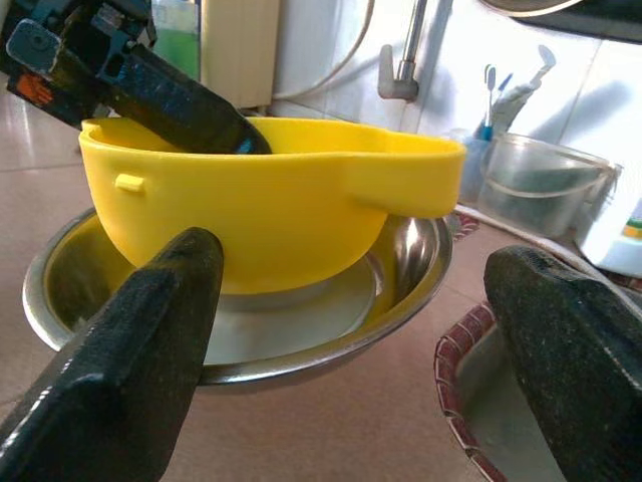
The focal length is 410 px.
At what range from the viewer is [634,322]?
0.202 ft

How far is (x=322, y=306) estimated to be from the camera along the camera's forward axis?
0.525ft

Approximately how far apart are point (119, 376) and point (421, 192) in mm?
88

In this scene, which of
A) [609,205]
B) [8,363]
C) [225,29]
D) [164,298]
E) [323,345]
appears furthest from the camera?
[225,29]

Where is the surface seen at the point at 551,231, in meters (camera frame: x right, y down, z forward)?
(0.244, -0.003, 0.425)

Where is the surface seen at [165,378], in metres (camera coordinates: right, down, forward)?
(-0.025, 0.023, 0.064)

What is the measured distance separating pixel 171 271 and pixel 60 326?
0.06 metres

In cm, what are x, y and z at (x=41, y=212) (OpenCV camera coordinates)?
(-23.3, -1.8, 33.3)

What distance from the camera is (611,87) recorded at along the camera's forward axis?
0.45 metres

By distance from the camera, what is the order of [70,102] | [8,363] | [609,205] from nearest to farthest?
[70,102]
[8,363]
[609,205]

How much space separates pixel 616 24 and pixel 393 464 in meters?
0.48

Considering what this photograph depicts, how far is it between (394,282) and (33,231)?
0.28 m

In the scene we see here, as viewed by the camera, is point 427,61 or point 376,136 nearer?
point 376,136

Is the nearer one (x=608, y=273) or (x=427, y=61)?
(x=608, y=273)

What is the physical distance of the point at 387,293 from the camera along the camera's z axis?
171 mm

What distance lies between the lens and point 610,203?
0.40m

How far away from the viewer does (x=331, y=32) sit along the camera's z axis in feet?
2.23

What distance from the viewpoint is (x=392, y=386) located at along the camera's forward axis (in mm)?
222

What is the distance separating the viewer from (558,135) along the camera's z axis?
0.49 meters

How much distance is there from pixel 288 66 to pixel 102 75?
67.0 cm

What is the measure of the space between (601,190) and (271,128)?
0.37 m

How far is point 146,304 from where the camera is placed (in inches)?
2.48

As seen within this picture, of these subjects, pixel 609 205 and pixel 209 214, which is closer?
pixel 209 214
